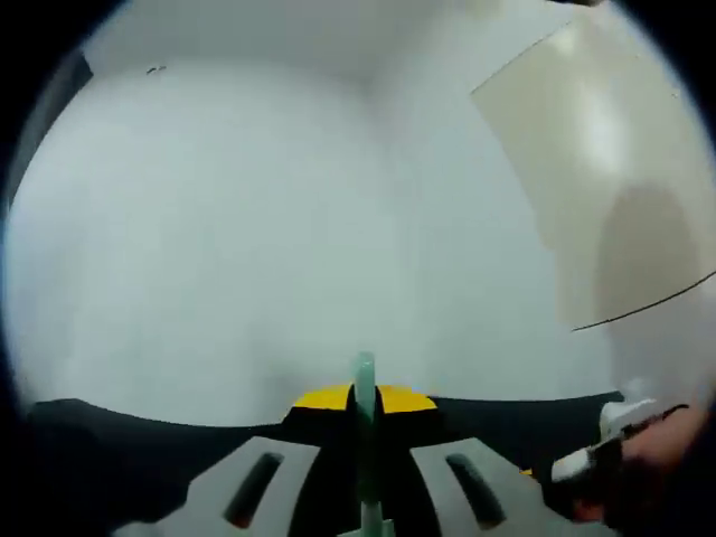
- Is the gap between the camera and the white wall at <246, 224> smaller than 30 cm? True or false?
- false
